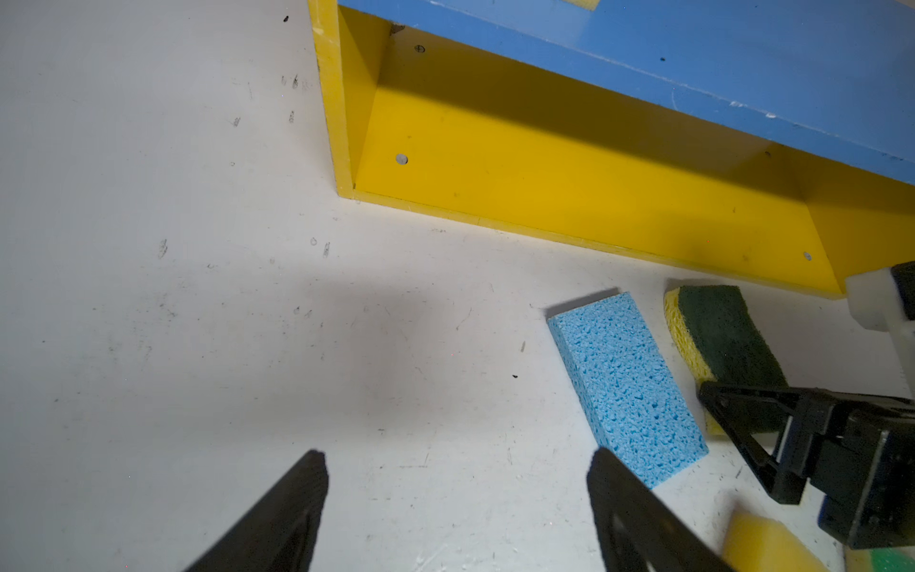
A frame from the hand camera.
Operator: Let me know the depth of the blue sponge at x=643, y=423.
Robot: 22.6 centimeters
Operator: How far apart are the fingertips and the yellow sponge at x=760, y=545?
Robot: 25.1 centimeters
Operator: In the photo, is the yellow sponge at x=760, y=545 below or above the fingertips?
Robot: below
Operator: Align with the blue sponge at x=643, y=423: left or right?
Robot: right
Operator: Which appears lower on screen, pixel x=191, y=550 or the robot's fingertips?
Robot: pixel x=191, y=550
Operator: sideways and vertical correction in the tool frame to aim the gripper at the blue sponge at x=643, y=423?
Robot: 13.2 centimeters right, 9.9 centimeters down
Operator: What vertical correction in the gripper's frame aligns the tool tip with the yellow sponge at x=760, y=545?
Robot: 14.8 centimeters down
